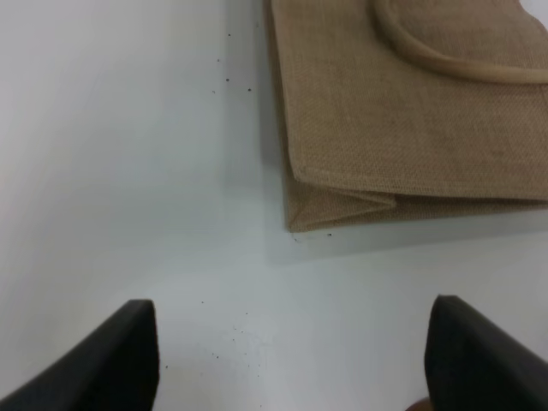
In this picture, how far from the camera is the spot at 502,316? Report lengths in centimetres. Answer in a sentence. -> The spot at 502,316 sits about 32.5 cm away.
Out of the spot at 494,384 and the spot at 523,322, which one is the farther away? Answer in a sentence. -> The spot at 523,322 sits farther back.
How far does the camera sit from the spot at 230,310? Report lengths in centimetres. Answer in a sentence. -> Its depth is about 31.8 cm.
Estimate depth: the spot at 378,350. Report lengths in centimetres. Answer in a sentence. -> That's 31.0 cm.
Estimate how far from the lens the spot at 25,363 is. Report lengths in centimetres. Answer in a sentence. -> I'd say 29.7 cm.
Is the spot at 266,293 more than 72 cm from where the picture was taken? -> Nope
